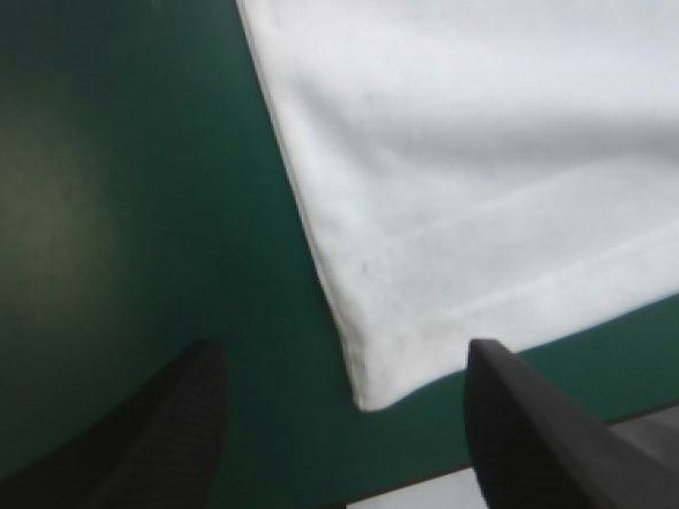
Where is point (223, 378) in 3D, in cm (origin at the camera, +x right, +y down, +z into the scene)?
(-2.4, 2.5, 11.9)

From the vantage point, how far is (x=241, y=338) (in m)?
0.175

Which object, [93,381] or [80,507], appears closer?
[80,507]

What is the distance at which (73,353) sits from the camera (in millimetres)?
170

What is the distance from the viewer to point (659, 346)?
193 millimetres

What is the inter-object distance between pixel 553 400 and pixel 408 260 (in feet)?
0.293

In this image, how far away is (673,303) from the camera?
0.190 meters

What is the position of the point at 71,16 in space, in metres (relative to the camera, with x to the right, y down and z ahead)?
(-0.070, -0.062, 0.148)

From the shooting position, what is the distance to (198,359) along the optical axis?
0.346 ft

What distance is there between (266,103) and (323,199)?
32mm

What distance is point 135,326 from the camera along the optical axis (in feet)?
0.560

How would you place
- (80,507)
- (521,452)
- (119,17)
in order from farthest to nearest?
(119,17) > (521,452) > (80,507)

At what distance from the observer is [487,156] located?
0.172 m

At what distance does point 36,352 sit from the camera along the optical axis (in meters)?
0.170

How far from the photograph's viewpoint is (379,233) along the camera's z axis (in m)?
0.175

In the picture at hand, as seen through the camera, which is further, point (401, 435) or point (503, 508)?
point (401, 435)

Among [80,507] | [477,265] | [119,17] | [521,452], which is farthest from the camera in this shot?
[477,265]

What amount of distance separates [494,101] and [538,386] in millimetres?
95

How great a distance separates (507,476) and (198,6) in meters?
0.134

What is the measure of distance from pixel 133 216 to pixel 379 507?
0.410 ft

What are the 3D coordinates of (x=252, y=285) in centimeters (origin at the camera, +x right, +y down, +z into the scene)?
(-2.6, 0.9, 17.2)

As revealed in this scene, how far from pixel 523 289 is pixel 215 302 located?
0.097 metres
